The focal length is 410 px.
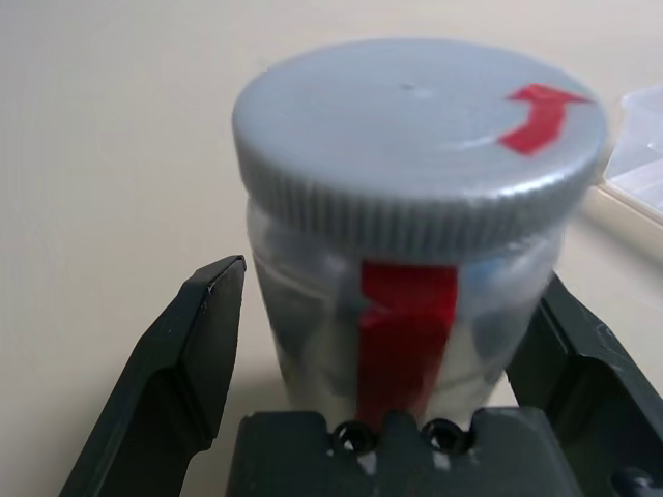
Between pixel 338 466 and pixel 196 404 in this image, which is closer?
pixel 338 466

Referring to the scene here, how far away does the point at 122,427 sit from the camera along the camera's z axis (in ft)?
0.22

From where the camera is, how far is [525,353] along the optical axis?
90 millimetres

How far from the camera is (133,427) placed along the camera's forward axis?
2.70 inches

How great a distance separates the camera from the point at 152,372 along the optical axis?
0.07 meters

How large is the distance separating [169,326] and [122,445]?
2.6 cm

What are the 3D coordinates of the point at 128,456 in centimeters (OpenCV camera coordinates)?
(-3.3, 3.4, 6.6)

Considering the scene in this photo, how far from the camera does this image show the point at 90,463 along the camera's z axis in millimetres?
62

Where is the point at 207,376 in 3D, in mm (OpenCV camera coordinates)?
(-27, 28, 90)

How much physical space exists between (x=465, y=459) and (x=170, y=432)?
0.06 meters

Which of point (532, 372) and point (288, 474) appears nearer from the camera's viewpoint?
point (288, 474)

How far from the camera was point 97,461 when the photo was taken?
2.44 inches

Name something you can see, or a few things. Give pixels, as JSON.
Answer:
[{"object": "ridged cap", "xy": [414, 156]}]

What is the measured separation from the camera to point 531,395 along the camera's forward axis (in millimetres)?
87

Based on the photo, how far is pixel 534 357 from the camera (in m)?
0.09

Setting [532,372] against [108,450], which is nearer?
[108,450]
